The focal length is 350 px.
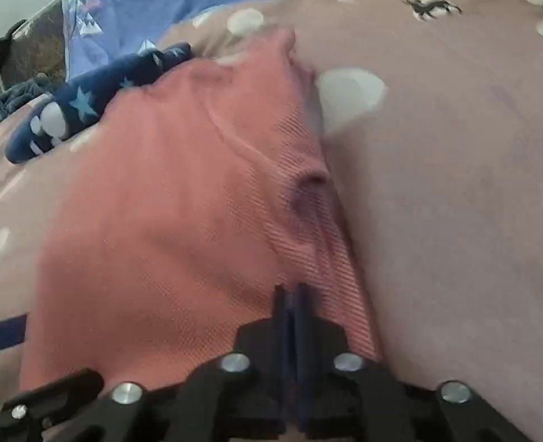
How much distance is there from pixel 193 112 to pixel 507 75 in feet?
0.63

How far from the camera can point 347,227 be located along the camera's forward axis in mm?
135

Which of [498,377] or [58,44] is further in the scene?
[58,44]

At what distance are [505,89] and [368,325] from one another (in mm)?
141

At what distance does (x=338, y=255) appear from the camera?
0.394ft

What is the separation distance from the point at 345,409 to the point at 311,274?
0.179 ft

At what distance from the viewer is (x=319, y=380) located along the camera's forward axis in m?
0.07

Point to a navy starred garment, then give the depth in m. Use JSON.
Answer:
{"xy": [90, 103], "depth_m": 0.471}

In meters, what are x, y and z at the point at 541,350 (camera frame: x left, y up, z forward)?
(-0.078, -0.039, 0.072)

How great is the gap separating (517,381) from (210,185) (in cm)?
13.9

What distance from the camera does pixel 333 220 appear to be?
130 mm

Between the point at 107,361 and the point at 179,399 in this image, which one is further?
the point at 107,361

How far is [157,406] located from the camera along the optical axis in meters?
0.07

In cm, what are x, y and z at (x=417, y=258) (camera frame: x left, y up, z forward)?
(-5.1, -1.3, 11.3)

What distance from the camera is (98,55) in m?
0.94

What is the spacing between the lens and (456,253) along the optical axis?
0.11m

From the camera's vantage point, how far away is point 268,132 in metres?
0.15

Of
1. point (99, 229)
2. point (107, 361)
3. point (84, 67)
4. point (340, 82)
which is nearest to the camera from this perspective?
point (107, 361)
